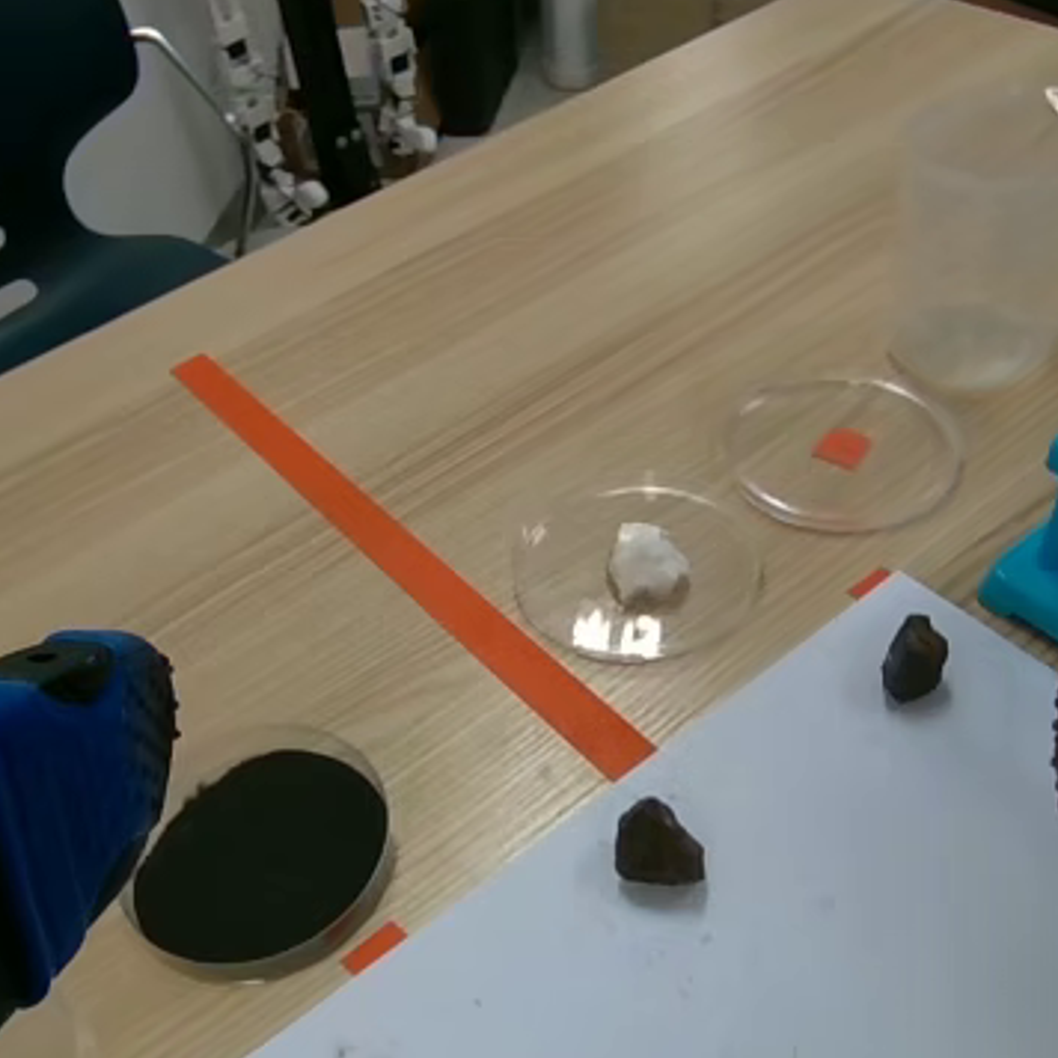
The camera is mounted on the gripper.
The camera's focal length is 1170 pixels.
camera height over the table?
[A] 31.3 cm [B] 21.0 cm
[A]
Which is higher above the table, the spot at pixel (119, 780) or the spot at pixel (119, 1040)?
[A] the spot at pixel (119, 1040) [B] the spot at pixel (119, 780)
[B]
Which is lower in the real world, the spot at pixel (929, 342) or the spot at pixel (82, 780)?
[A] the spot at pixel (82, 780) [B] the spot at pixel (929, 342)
[B]
